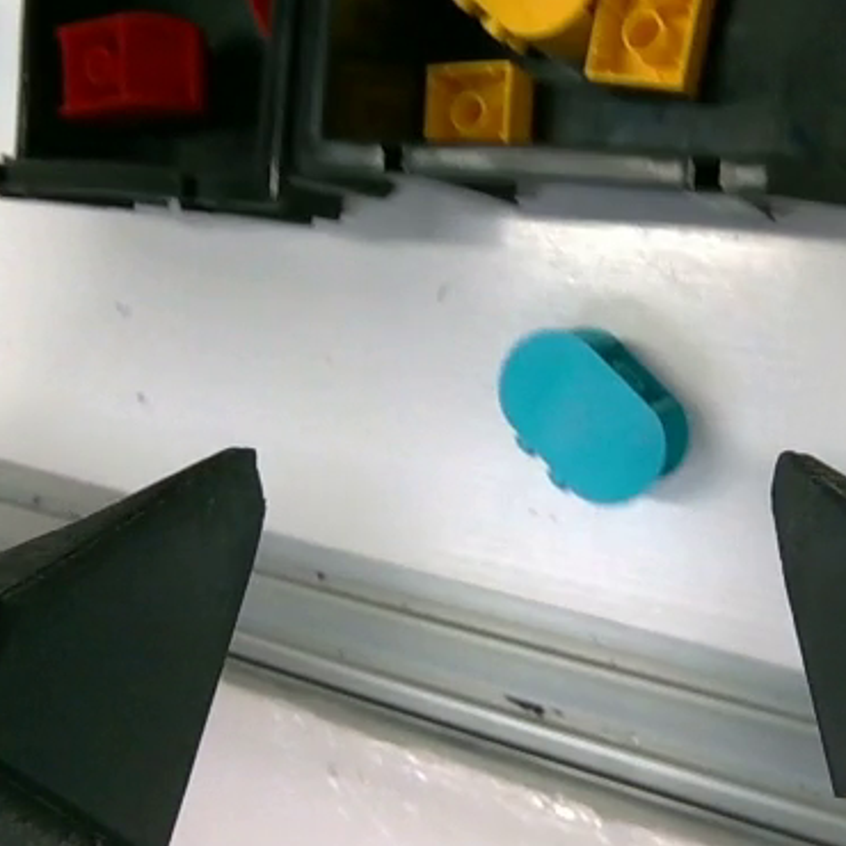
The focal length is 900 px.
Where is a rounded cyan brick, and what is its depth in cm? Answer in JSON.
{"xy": [593, 417], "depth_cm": 28.3}
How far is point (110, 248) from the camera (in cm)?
40.3
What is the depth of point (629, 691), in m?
0.33
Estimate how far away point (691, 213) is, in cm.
30.0
